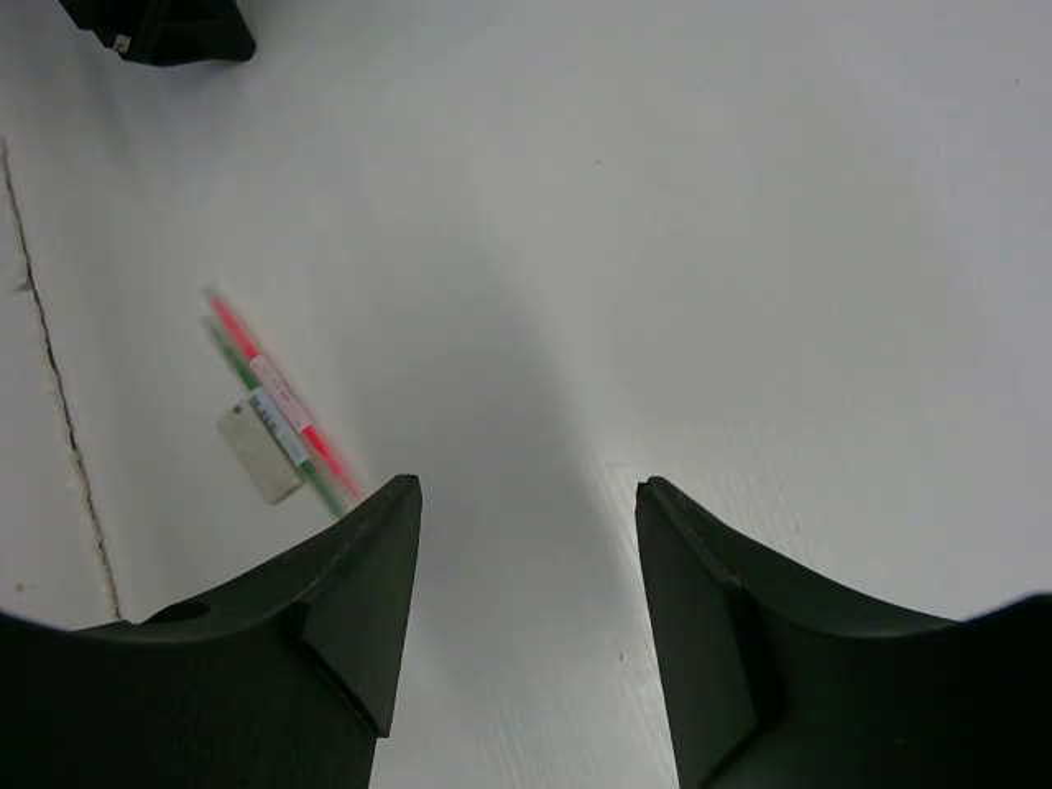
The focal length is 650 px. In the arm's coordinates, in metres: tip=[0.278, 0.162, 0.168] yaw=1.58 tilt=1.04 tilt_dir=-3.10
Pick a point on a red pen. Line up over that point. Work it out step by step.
Red pen: pixel (272, 378)
Where the gripper would land: (550, 510)
Gap right in the picture ≈ -0.148 m
Gap up in the picture ≈ 0.069 m
Picture right, in the arm's axes = (cos(yaw), sin(yaw)) = (cos(1.58), sin(1.58)) = (-0.009, 1.000)
Picture up, in the arm's axes = (-sin(yaw), cos(yaw)) = (-1.000, -0.009)
Move = gap right * picture right + gap up * picture up = -0.148 * (-0.009, 1.000) + 0.069 * (-1.000, -0.009) = (-0.068, -0.149) m
Goal = tip + move = (0.278, 0.162) + (-0.068, -0.149) = (0.210, 0.013) m
Distance to move = sqrt((-0.068)^2 + (-0.149)^2) = 0.164 m
Lined up to begin with (within 0.02 m)? 0.164 >= 0.02, so no
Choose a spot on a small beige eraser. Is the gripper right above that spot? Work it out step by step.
Small beige eraser: pixel (242, 428)
Where the gripper would land: (550, 510)
Gap right in the picture ≈ -0.162 m
Gap up in the picture ≈ 0.042 m
Picture right, in the arm's axes = (cos(yaw), sin(yaw)) = (cos(1.58), sin(1.58)) = (-0.009, 1.000)
Picture up, in the arm's axes = (-sin(yaw), cos(yaw)) = (-1.000, -0.009)
Move = gap right * picture right + gap up * picture up = -0.162 * (-0.009, 1.000) + 0.042 * (-1.000, -0.009) = (-0.041, -0.162) m
Goal = tip + move = (0.278, 0.162) + (-0.041, -0.162) = (0.237, 0.000) m
Distance to move = sqrt((-0.041)^2 + (-0.162)^2) = 0.167 m
Lined up (within 0.02 m)? 0.167 >= 0.02, so no
